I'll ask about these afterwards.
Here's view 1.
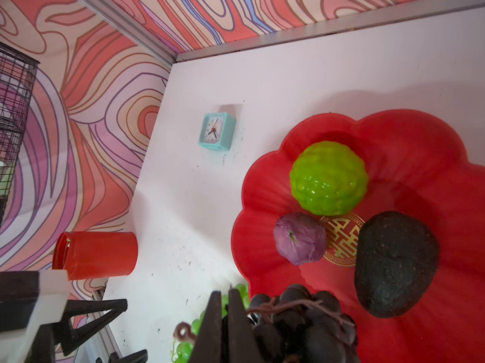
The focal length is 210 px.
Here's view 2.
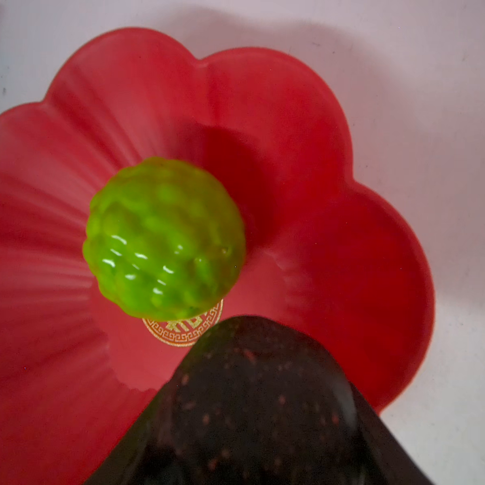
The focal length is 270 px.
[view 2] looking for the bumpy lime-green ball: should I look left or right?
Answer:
left
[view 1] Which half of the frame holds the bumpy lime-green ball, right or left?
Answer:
right
